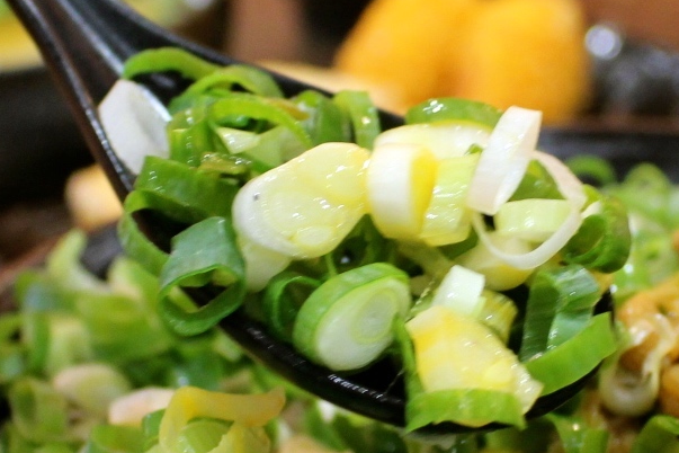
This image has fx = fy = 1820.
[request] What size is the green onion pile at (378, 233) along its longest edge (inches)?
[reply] 2.9
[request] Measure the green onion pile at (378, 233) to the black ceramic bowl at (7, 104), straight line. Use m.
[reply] 0.175
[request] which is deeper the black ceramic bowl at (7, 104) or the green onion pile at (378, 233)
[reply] black ceramic bowl
